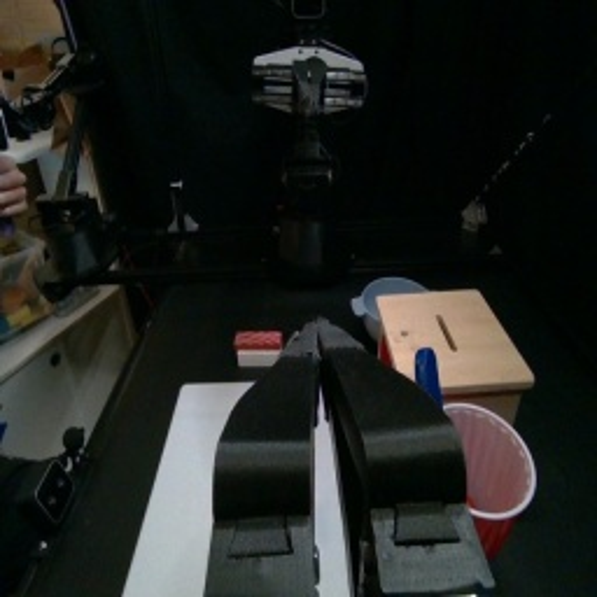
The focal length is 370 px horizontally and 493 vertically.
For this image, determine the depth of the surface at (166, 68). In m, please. 0.836 m.
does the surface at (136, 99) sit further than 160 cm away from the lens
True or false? False.
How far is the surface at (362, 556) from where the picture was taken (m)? 0.081 m.
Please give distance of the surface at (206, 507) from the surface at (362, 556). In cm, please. 39.1 cm.
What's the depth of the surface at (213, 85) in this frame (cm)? 85.6 cm.
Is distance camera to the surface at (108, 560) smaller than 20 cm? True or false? False.
